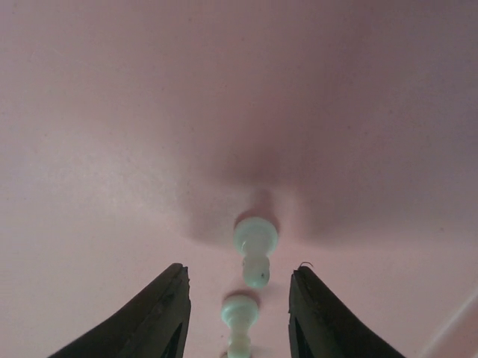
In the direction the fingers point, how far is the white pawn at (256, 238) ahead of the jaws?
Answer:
0.4 in
